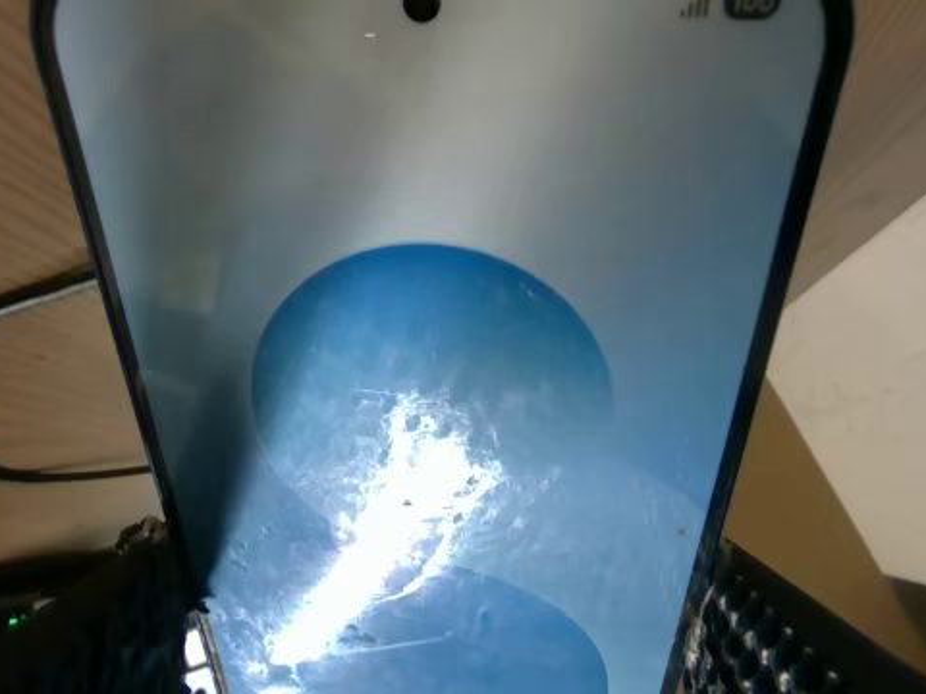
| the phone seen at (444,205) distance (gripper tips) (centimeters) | 5.6 |
